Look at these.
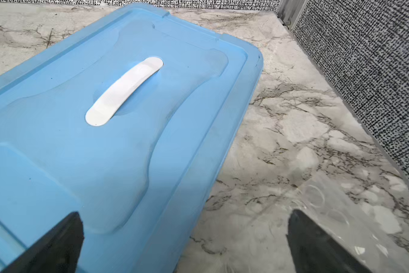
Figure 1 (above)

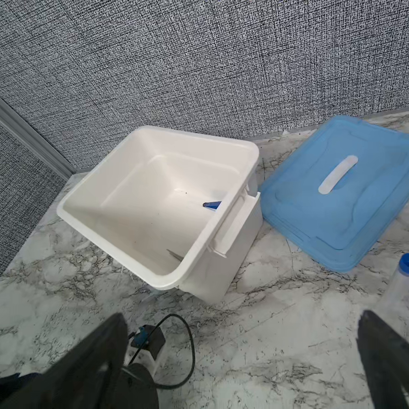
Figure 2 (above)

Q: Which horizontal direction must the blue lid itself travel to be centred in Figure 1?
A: right
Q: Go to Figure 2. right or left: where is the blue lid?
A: right
